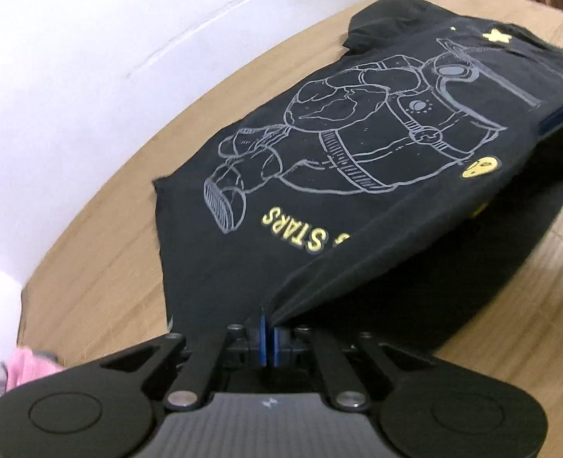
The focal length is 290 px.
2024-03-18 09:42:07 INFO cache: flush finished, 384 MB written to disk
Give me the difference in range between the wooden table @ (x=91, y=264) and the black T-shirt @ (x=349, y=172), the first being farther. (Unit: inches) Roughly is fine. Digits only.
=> 6
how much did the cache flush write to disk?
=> 384 MB
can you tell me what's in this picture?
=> a gripper is holding part of a black garment with an astronaut drawing and yellow lettering, spread on a light wooden surface.
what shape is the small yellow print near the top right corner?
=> a star
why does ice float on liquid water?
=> ice is less dense than liquid water because its molecules spread out as it freezes.
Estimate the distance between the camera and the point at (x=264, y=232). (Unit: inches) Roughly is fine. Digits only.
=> 10
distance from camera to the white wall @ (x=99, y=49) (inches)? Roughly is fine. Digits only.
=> 17
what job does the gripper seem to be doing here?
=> folding a piece of clothing
